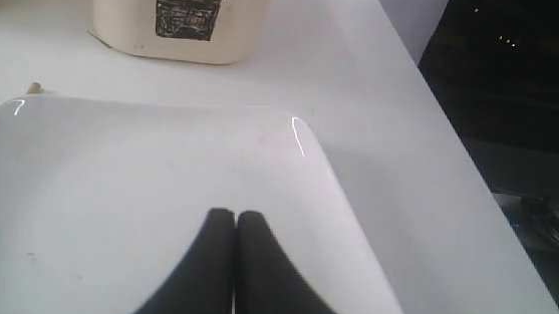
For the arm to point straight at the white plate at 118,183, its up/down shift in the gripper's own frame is 95 mm down.
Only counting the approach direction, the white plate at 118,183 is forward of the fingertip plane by 205 mm.
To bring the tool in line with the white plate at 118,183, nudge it left.
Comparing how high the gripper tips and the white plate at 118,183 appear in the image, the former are lower.
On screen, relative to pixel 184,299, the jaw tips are higher.
